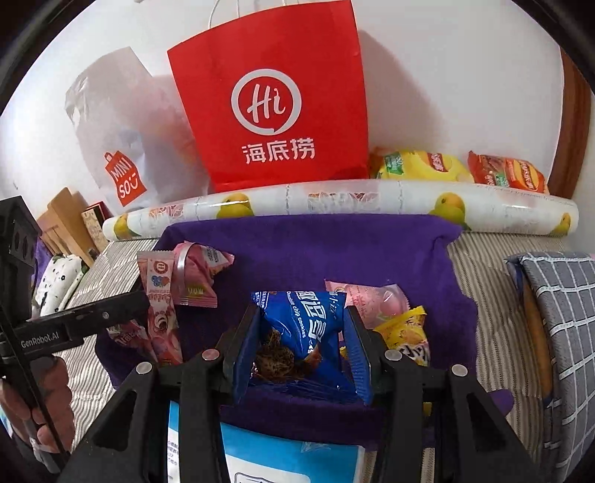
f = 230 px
- For this image, determine the depth of the surface at [456, 237]. (Unit: cm) Roughly is fine. Number only.
= 19
- Which sits closer to the camera, the surface at [197, 212] or the surface at [171, 340], in this frame?
= surface at [171, 340]
- Give me the direct distance from the surface at [456, 237] to the surface at [218, 320]. (Unit: cm) Roughly is fine. Number only.
= 25
- Which is at a greater distance from the camera, the surface at [274, 80] or the surface at [353, 61]?
= surface at [274, 80]
